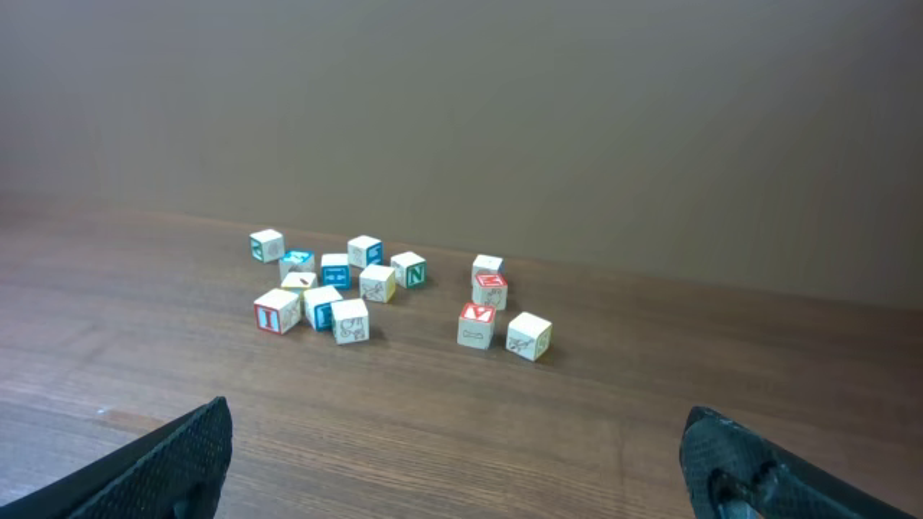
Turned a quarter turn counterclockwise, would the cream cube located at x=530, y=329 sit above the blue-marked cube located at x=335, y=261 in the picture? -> Yes.
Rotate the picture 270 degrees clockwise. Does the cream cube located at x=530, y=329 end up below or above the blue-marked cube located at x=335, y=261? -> Above.
